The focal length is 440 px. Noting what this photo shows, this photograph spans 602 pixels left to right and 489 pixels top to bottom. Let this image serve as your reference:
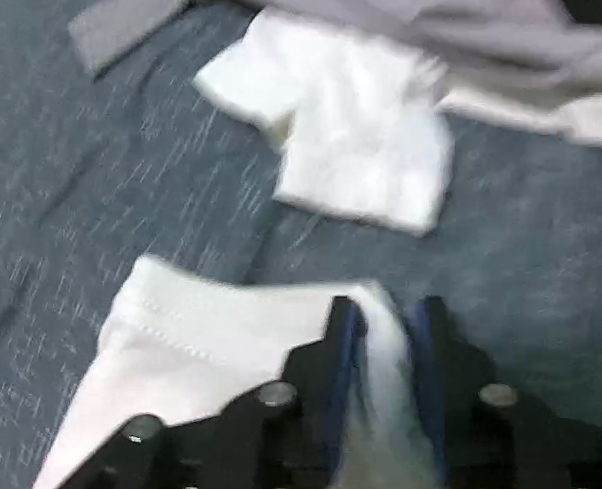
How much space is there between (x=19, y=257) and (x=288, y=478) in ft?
0.565

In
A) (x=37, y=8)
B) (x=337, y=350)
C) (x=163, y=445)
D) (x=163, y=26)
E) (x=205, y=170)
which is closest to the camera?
(x=163, y=445)

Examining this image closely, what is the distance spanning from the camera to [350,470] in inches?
3.96

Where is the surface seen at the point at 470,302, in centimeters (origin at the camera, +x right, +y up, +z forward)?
(5.3, -1.9, 13.2)

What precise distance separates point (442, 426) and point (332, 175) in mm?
96

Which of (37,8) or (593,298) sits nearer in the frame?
(593,298)

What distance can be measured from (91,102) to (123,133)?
38 millimetres

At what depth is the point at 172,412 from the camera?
0.375ft

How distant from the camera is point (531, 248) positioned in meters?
0.134

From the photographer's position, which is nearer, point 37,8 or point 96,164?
point 96,164

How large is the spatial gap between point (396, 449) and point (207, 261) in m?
0.092

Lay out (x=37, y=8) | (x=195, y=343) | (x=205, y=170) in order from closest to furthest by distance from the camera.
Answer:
(x=195, y=343), (x=205, y=170), (x=37, y=8)

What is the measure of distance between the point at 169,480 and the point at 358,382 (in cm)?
5.4

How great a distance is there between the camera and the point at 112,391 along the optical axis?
0.394 ft

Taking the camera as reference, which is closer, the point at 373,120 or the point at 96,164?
the point at 373,120

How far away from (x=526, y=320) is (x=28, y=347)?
191 millimetres

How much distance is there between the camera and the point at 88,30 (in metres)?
0.237

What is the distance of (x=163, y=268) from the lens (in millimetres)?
134

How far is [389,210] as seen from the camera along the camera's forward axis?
14.5 cm

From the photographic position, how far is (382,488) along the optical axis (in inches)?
3.82

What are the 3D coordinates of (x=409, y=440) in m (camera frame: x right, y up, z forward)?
(0.025, -0.049, 0.100)

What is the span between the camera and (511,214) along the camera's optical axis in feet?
0.461

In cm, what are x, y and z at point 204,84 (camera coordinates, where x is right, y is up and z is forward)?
(-4.6, 7.1, 19.0)
